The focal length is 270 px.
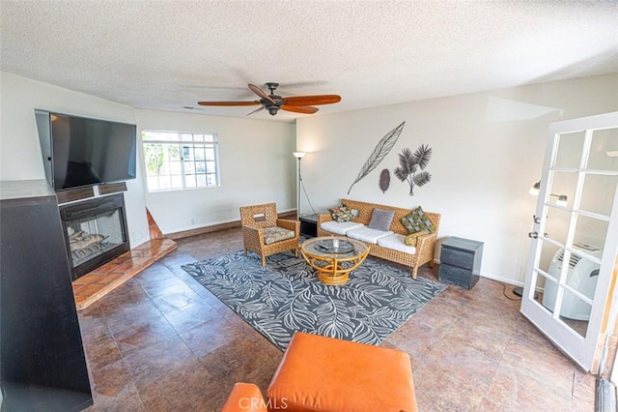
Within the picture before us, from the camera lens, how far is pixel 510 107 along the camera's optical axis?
3.43 m

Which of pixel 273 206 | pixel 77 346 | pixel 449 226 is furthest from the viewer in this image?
pixel 273 206

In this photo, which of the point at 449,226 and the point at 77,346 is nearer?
the point at 77,346

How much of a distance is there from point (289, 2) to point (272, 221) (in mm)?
3799

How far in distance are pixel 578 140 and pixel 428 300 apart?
2151 mm

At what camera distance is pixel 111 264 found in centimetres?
400

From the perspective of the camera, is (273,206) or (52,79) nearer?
(52,79)

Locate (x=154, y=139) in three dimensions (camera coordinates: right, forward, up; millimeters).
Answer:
(-3053, 5289, 1311)

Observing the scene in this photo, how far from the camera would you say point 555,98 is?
3109 mm

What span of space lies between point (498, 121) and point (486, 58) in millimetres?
1528

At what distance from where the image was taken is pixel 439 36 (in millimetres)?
1915

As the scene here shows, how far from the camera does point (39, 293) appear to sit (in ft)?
5.35

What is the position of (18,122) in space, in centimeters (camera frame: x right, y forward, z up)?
(-308, 283, 89)

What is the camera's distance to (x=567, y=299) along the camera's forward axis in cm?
245

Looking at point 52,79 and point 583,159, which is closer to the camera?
point 583,159

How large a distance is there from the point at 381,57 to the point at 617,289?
262 cm

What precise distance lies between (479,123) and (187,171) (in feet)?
17.8

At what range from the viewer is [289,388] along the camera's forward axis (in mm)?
1423

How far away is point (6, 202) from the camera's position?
1.49 metres

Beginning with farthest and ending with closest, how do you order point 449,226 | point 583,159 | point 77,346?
point 449,226 > point 583,159 > point 77,346

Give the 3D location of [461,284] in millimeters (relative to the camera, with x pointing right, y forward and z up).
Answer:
(2022, 3547, -1046)

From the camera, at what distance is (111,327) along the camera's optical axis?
2697mm

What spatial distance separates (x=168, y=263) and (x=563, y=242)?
505 cm
